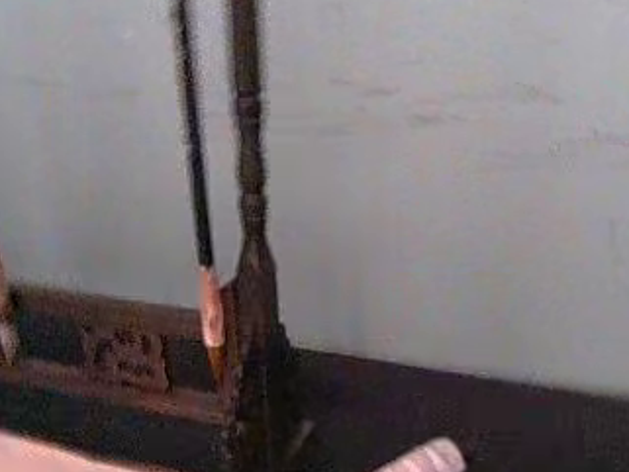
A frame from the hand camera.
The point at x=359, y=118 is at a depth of 47.2 cm.
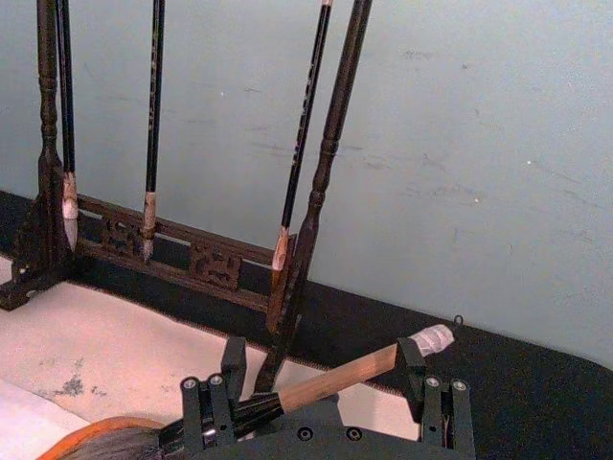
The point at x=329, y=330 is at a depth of 41.0 cm.
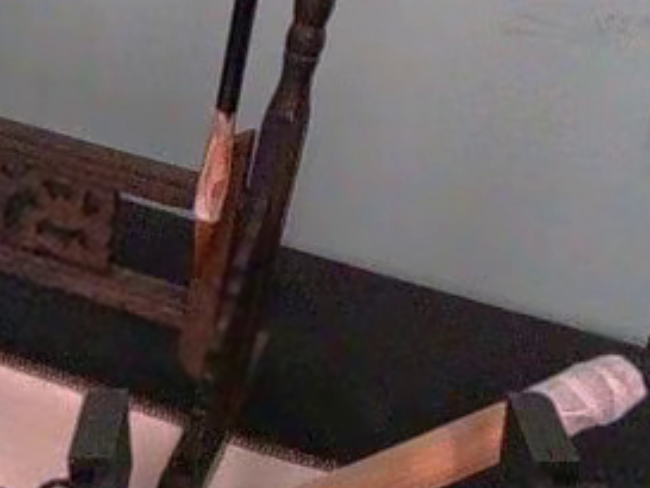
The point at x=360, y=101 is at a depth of 46.4 cm.
